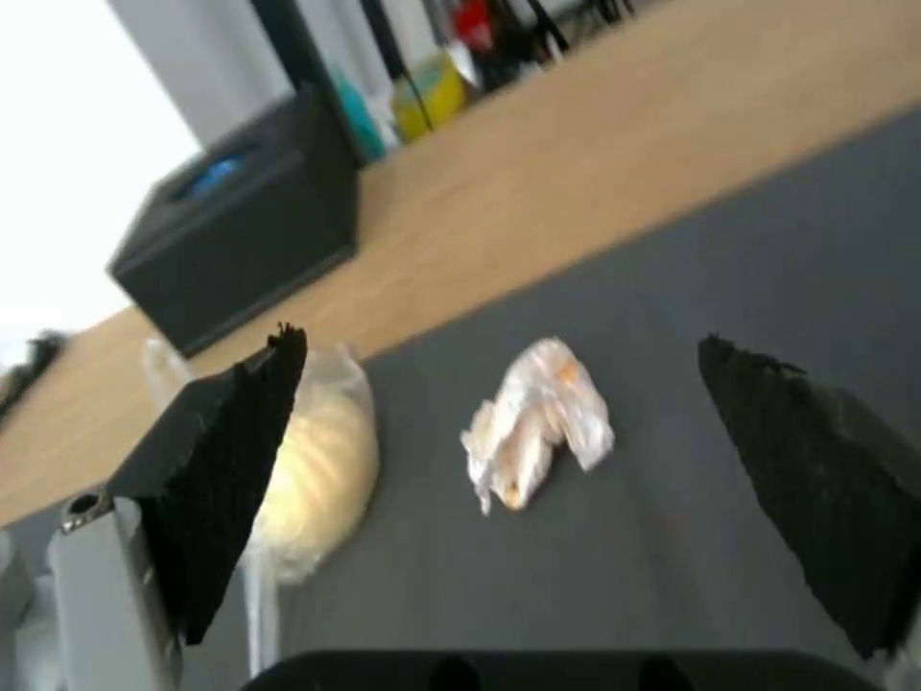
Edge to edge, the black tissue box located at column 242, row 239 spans 15.6 centimetres.
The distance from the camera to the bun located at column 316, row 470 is 25.2 centimetres.
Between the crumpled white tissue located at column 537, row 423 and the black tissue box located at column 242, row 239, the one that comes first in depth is the crumpled white tissue.
